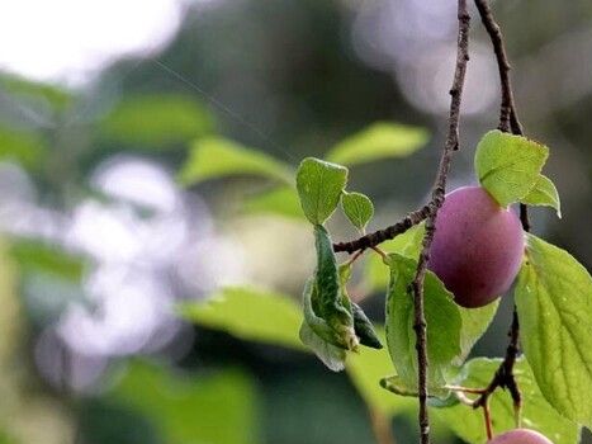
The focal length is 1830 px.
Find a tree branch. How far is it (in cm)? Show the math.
Location: (386, 231)
Opposite edges: (334, 250), (431, 209)
Apparent size = sqrt((431 - 334)^2 + (250 - 209)^2) = 105 px
Actual size: about 2.9 cm
Depth = focal length * actual size / apparent size = 1830 * 2.9 / 105 = 50.5 cm
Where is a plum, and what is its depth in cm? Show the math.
Location: (476, 246)
Opposite edges: (472, 185), (481, 306)
Apparent size = sqrt((481 - 472)^2 + (306 - 185)^2) = 121 px
Actual size: about 3.6 cm
Depth = focal length * actual size / apparent size = 1830 * 3.6 / 121 = 54.4 cm
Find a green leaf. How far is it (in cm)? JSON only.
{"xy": [571, 341], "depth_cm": 56.8}
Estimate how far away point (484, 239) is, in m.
0.539
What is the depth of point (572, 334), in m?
0.567
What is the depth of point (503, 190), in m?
0.547
